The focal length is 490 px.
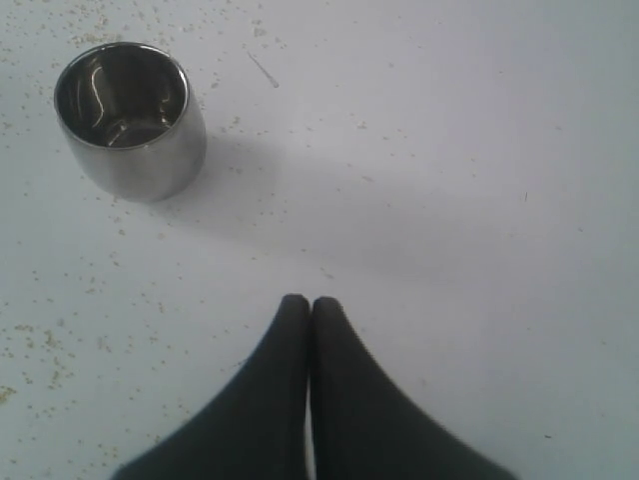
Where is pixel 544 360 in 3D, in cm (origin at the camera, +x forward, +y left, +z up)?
(30.9, -14.0, -8.8)

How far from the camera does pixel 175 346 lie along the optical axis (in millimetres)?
293

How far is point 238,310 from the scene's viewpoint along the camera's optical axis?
30.5 cm

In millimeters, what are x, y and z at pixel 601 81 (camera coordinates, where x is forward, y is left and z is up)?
(409, -233, 114)

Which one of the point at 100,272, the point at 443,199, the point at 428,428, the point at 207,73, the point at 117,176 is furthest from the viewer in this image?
the point at 207,73

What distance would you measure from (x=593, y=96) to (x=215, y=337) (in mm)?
348

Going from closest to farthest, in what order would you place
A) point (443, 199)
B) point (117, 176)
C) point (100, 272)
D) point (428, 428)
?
point (428, 428)
point (117, 176)
point (100, 272)
point (443, 199)

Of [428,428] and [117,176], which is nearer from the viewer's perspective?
[428,428]

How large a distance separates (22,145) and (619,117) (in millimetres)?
445

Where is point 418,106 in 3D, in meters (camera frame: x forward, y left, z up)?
(0.383, -0.077, 0.088)

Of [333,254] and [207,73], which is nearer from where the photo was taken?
[333,254]

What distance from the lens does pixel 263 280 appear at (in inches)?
12.38

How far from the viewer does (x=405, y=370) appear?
299 mm

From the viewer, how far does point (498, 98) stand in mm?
393

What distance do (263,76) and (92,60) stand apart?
0.442ft

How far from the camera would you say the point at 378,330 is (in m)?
0.308

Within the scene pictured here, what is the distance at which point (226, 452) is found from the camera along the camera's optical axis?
0.063 metres

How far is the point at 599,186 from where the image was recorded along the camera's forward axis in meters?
0.367

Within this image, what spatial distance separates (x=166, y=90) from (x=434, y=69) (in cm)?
21.5

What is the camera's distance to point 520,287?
1.075ft

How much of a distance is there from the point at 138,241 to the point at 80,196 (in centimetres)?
5.2

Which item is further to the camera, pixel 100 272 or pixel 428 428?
pixel 100 272

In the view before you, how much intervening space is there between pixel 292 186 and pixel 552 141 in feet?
0.670
